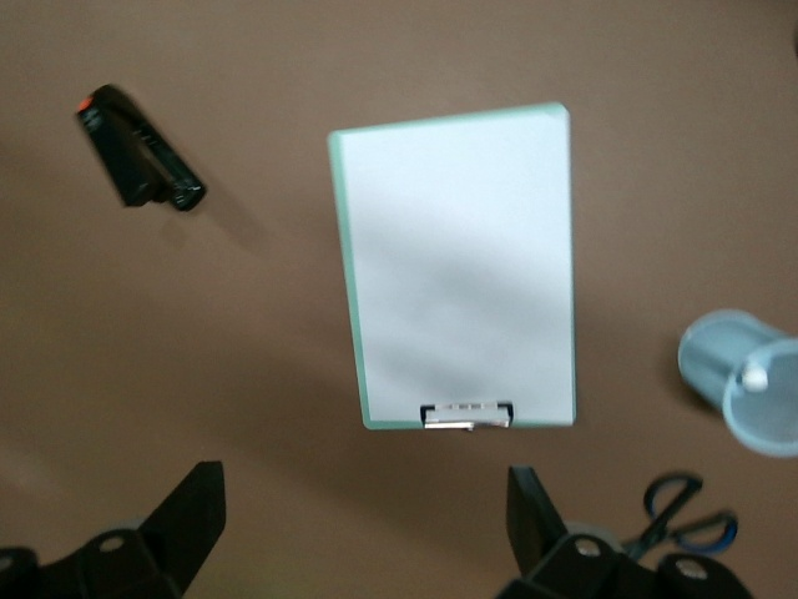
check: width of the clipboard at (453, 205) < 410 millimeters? yes
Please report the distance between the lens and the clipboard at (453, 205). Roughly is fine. The clipboard at (453, 205) sits about 46 centimeters away.
